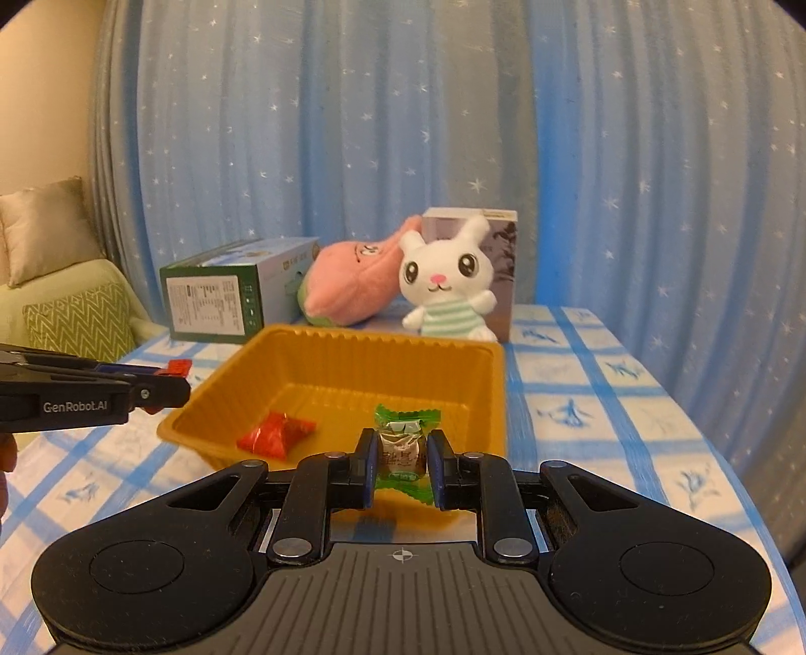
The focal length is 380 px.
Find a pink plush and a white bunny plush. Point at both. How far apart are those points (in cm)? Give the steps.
Pink plush: at (351, 280), depth ≈ 55.1 cm
White bunny plush: at (446, 278), depth ≈ 45.2 cm
Difference in the image plane ≈ 13.0 cm
Depth difference = 55.1 - 45.2 = 9.9 cm
Distance = √(difference in the image plane² + depth difference²) = √(13.0² + 9.9²) = 16.3 cm
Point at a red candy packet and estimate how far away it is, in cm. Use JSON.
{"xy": [278, 433], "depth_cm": 31.7}
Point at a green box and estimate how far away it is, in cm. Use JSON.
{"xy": [222, 294], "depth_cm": 52.2}
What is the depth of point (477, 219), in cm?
47.2
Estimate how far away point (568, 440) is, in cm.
34.1
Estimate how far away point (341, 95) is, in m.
0.675
